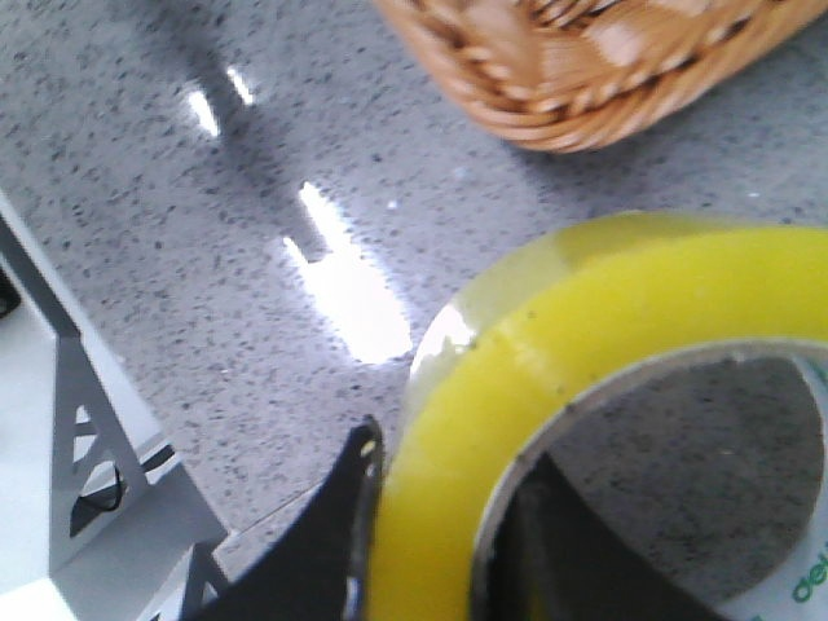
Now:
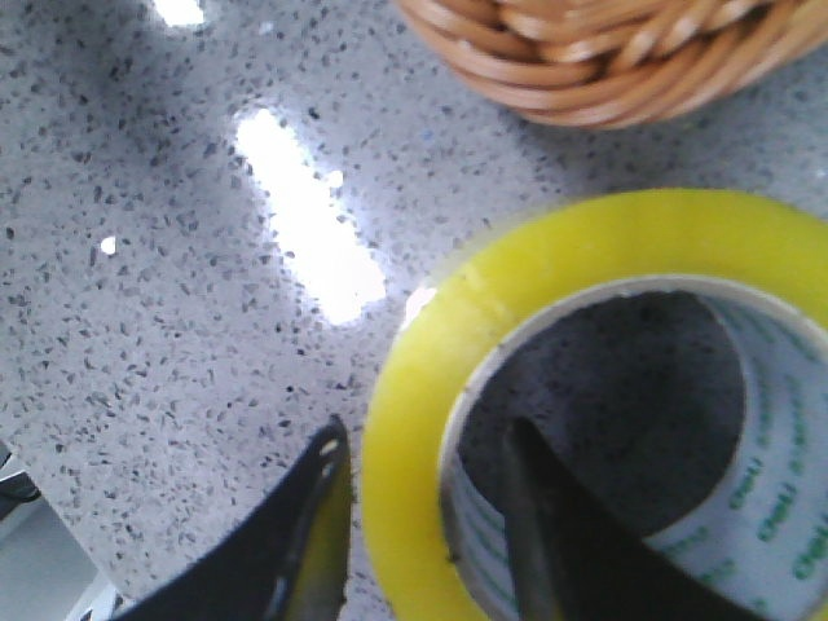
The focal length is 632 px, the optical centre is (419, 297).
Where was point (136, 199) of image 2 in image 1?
[249, 220]
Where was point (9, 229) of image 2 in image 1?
[158, 242]
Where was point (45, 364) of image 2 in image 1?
[179, 341]
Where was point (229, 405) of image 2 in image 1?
[312, 372]
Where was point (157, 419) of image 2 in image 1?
[260, 383]
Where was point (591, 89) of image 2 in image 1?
[557, 127]
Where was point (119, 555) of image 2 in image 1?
[228, 492]
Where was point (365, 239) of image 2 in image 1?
[414, 247]
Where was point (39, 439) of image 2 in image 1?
[171, 399]
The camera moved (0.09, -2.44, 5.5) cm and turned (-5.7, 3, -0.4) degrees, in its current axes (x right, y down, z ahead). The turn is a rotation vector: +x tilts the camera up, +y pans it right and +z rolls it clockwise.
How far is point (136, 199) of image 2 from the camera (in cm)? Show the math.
Match in image 1: (249, 220)
Lens distortion: small
Corrected for the turn = (249, 220) rotated by (5.7, -3, 0.4) degrees = (210, 152)
Shift in x = 210 - 136 = 74 px
Pixels from centre = 210 - 419 = -209 px
Depth = (focal length × move right - pixels from centre × move ahead) / shift = (632 × 0.09 - (-209) × 5.5) / 74 = (56.88 - (-1149.5)) / 74 = 1206.38 / 74 = 16.3 cm
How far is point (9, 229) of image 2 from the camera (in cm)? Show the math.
Match in image 1: (158, 242)
Lens distortion: small
Corrected for the turn = (158, 242) rotated by (5.7, -3, 0.4) degrees = (115, 174)
Shift in x = 115 - 9 = 106 px
Pixels from centre = 115 - 419 = -304 px
Depth = (focal length × move right - pixels from centre × move ahead) / shift = (632 × 0.09 - (-304) × 5.5) / 106 = (56.88 - (-1672)) / 106 = 1728.88 / 106 = 16.3 cm
